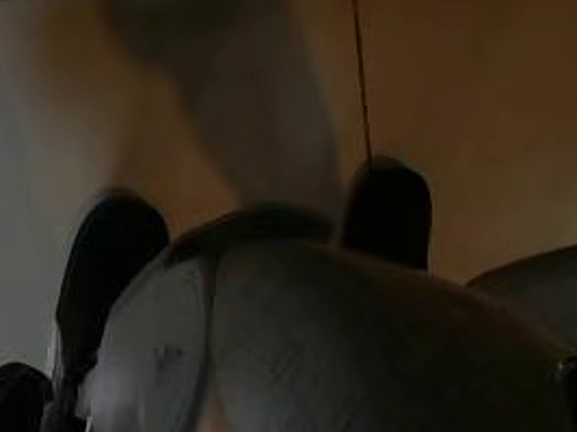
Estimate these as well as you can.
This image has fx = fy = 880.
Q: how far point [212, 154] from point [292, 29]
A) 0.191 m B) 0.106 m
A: B
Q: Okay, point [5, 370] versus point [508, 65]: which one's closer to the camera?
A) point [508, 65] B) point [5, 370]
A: B
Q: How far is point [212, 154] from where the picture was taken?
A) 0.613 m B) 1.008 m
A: A
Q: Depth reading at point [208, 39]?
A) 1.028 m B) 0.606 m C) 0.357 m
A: B
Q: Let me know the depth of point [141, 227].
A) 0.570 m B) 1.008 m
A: A
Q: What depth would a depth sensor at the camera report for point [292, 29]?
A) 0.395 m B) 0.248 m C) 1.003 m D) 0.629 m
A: D
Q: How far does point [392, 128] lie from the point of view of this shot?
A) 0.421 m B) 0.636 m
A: B
